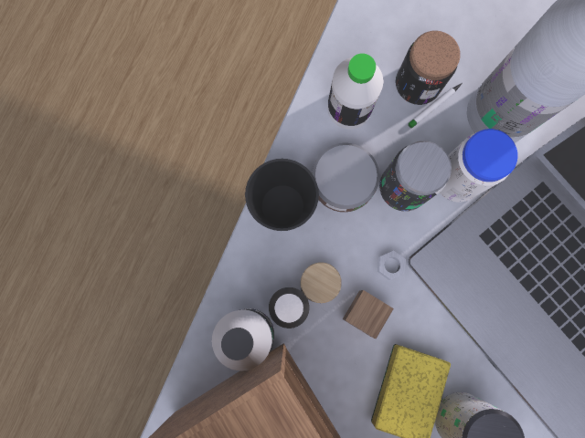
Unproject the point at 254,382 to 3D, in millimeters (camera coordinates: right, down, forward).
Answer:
(-31, 133, 475)

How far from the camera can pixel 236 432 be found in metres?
0.44

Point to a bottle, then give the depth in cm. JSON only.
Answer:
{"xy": [243, 338], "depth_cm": 55.3}

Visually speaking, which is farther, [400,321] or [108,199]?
[108,199]

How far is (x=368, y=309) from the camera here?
2.293 feet

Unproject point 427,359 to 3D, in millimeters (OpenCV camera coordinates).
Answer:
(161, 167, 696)

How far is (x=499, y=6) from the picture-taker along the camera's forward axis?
2.622 ft

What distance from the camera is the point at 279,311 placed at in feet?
2.01

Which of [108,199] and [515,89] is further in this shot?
[108,199]

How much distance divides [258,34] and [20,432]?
1.16m

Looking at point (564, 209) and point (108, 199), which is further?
point (108, 199)

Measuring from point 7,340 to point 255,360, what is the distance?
1071mm

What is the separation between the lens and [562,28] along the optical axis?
0.53 metres

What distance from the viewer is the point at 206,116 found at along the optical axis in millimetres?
1507

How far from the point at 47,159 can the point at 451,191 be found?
44.53 inches

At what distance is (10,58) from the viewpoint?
1525 mm

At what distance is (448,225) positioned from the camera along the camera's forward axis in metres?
0.74

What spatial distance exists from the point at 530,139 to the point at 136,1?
1165 millimetres
